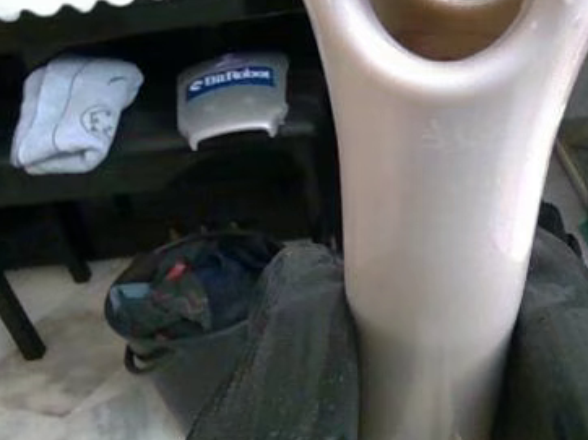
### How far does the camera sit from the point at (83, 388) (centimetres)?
118.7 cm

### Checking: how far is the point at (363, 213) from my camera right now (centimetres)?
7.0 cm

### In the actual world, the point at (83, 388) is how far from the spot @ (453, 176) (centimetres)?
122.3 cm

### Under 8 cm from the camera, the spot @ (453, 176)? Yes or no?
Yes

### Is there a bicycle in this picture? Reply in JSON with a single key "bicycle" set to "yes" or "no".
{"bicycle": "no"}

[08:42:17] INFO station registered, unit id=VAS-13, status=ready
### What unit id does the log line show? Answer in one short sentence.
The unit id in the log is VAS-13.

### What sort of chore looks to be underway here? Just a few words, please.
Possibly sorting or tidying laundry

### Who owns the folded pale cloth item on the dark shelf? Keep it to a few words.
Can't tell from the photo

